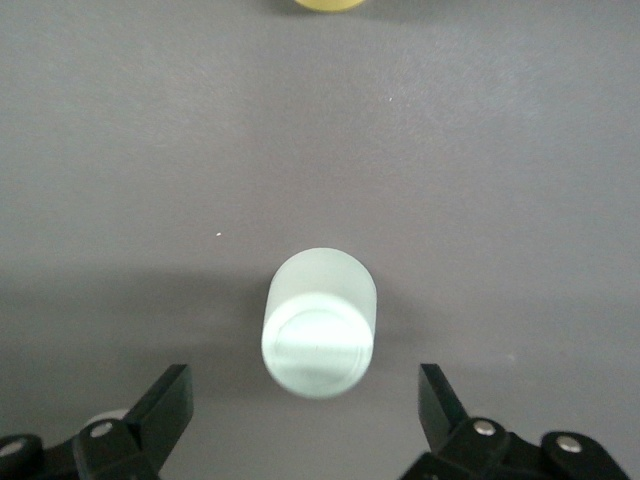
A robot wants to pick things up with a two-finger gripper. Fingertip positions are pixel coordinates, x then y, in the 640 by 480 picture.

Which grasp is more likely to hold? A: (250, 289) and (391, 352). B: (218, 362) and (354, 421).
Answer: A

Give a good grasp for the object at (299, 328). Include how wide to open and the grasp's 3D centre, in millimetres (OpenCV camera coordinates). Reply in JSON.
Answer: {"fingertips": [[250, 312], [387, 328]], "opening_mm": 75, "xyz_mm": [-2, 43, 209]}

